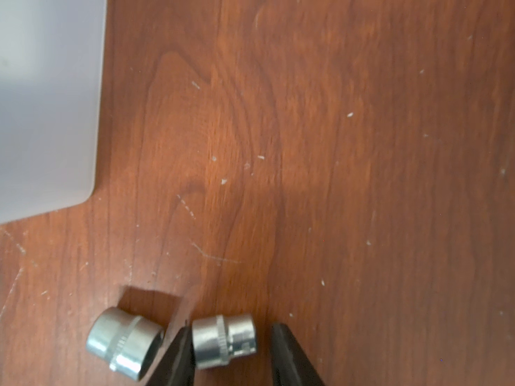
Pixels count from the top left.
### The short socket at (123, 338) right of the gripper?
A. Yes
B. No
B.

